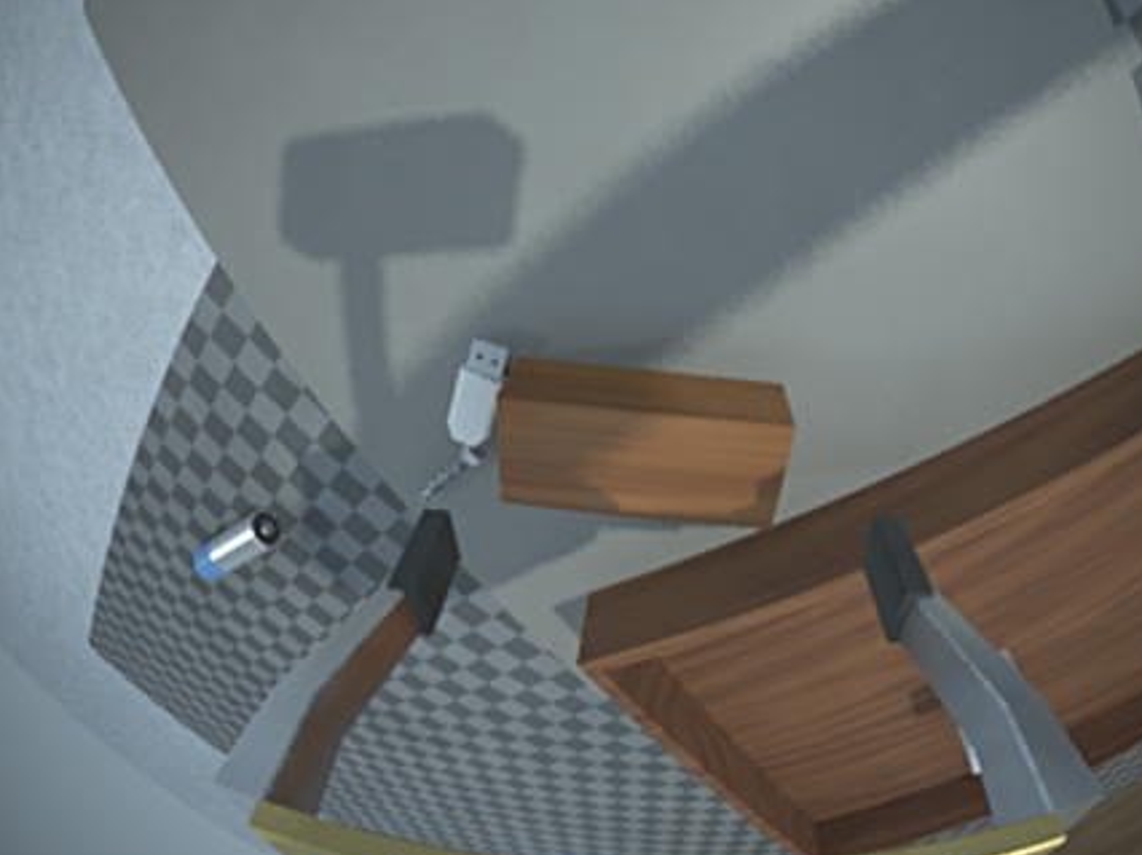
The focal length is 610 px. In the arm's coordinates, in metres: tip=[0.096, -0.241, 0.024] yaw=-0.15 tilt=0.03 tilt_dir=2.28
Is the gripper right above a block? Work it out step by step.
Block: at (642, 443)
Spot straight below the gripper: (665, 462)
Gap right in the image ≈ -0.007 m
Gap up in the image ≈ 0.007 m
Image right, in the arm's axes = (cos(yaw), sin(yaw)) = (cos(-0.15), sin(-0.15)) = (0.989, -0.149)
Image up, in the arm's axes = (-sin(yaw), cos(yaw)) = (0.149, 0.989)
Move = gap right · image right + gap up · image up = -0.007 · (0.989, -0.149) + 0.007 · (0.149, 0.989) = (-0.006, 0.008) m
Target = tip + move = (0.096, -0.241) + (-0.006, 0.008) = (0.090, -0.233) m
Distance to move = √((-0.006)² + 0.008²) = 0.010 m
Lined up (within 0.02 m)? 0.010 < 0.02, so yes
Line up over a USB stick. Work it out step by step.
USB stick: at (478, 392)
Spot straight below the gripper: (665, 462)
Gap right in the image ≈ -0.062 m
Gap up in the image ≈ 0.012 m
Image right, in the arm's axes = (cos(yaw), sin(yaw)) = (cos(-0.15), sin(-0.15)) = (0.989, -0.149)
Image up, in the arm's axes = (-sin(yaw), cos(yaw)) = (0.149, 0.989)
Move = gap right · image right + gap up · image up = -0.062 · (0.989, -0.149) + 0.012 · (0.149, 0.989) = (-0.060, 0.021) m
Target = tip + move = (0.096, -0.241) + (-0.060, 0.021) = (0.036, -0.220) m
Distance to move = √((-0.060)² + 0.021²) = 0.064 m
Already lined up (within 0.02 m)? 0.064 ≥ 0.02, so no
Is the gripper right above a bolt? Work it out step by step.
Bolt: at (454, 470)
Spot straight below the gripper: (665, 462)
Gap right in the image ≈ -0.078 m
Gap up in the image ≈ -0.022 m
Image right, in the arm's axes = (cos(yaw), sin(yaw)) = (cos(-0.15), sin(-0.15)) = (0.989, -0.149)
Image up, in the arm's axes = (-sin(yaw), cos(yaw)) = (0.149, 0.989)
Move = gap right · image right + gap up · image up = -0.078 · (0.989, -0.149) + (-0.022) · (0.149, 0.989) = (-0.080, -0.010) m
Target = tip + move = (0.096, -0.241) + (-0.080, -0.010) = (0.016, -0.251) m
Distance to move = √((-0.080)² + (-0.010)²) = 0.081 m
Lined up (within 0.02 m)? 0.081 ≥ 0.02, so no
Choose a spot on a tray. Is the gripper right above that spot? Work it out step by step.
Tray: at (1041, 585)
Spot straight below the gripper: (665, 462)
Gap right in the image ≈ 0.177 m
Gap up in the image ≈ -0.088 m
Image right, in the arm's axes = (cos(yaw), sin(yaw)) = (cos(-0.15), sin(-0.15)) = (0.989, -0.149)
Image up, in the arm's axes = (-sin(yaw), cos(yaw)) = (0.149, 0.989)
Move = gap right · image right + gap up · image up = 0.177 · (0.989, -0.149) + (-0.088) · (0.149, 0.989) = (0.162, -0.113) m
Target = tip + move = (0.096, -0.241) + (0.162, -0.113) = (0.258, -0.354) m
Distance to move = √(0.162² + (-0.113)²) = 0.198 m
Lined up (within 0.02 m)? 0.198 ≥ 0.02, so no
